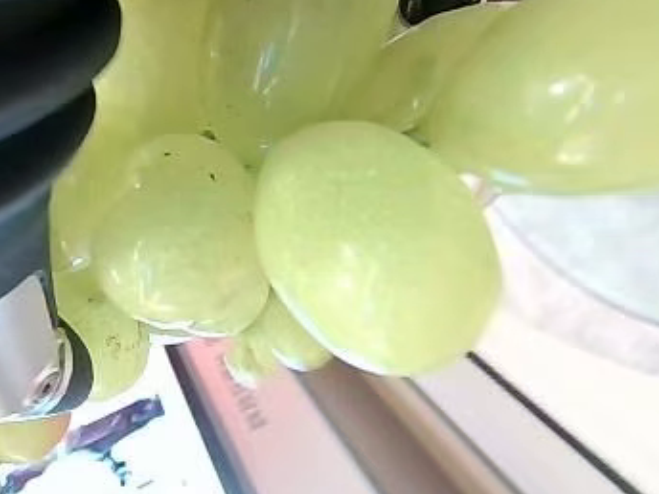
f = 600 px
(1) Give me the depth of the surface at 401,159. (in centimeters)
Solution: 9.1cm
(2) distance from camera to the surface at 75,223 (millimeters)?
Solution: 92mm
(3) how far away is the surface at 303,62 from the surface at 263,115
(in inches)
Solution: 0.4in
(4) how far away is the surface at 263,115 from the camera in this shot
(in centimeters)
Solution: 9.3cm
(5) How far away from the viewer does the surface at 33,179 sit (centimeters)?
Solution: 5.8cm
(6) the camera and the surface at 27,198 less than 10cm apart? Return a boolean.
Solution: True
